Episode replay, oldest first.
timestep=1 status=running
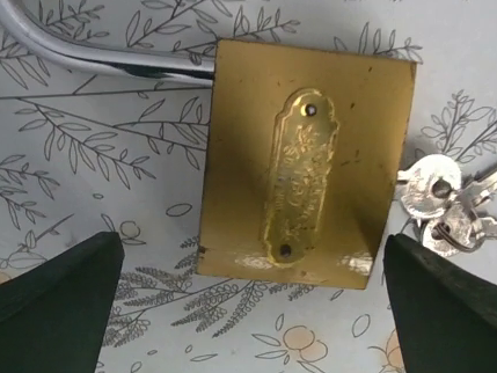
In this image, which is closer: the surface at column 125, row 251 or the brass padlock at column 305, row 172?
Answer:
Comparing the surface at column 125, row 251 and the brass padlock at column 305, row 172, the smaller distance from the camera belongs to the brass padlock at column 305, row 172.
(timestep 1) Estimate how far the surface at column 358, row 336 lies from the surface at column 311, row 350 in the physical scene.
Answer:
The real-world distance between the surface at column 311, row 350 and the surface at column 358, row 336 is approximately 1.7 centimeters.
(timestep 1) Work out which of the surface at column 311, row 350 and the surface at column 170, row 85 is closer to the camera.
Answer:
Of the surface at column 311, row 350 and the surface at column 170, row 85, the lower depth value goes to the surface at column 170, row 85.
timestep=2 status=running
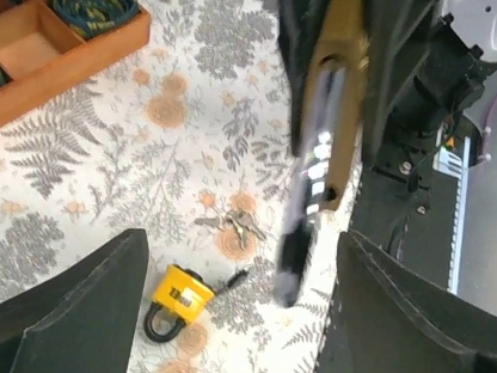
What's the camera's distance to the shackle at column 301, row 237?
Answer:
The distance from the camera to the shackle at column 301, row 237 is 11.9 centimeters.
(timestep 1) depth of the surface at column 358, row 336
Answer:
Measured from the camera, the surface at column 358, row 336 is 16.9 centimeters away.
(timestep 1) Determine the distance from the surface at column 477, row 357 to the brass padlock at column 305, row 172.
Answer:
A string stretched from the surface at column 477, row 357 to the brass padlock at column 305, row 172 would measure 5.8 centimeters.
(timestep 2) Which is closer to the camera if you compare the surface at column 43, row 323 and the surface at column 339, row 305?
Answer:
In the depth comparison of the surface at column 43, row 323 and the surface at column 339, row 305, the closer one is the surface at column 43, row 323.
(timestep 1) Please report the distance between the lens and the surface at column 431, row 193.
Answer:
The surface at column 431, row 193 is at a depth of 14.7 centimeters.
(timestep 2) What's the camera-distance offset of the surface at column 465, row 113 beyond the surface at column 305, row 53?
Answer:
Depth-wise, the surface at column 465, row 113 exceeds the surface at column 305, row 53 by 51.1 centimeters.
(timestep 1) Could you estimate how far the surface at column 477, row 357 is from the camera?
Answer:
The image puts the surface at column 477, row 357 at a depth of 8.5 centimeters.
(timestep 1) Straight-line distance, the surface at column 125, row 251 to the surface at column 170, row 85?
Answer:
The vector from the surface at column 125, row 251 to the surface at column 170, row 85 has a length of 5.4 centimeters.
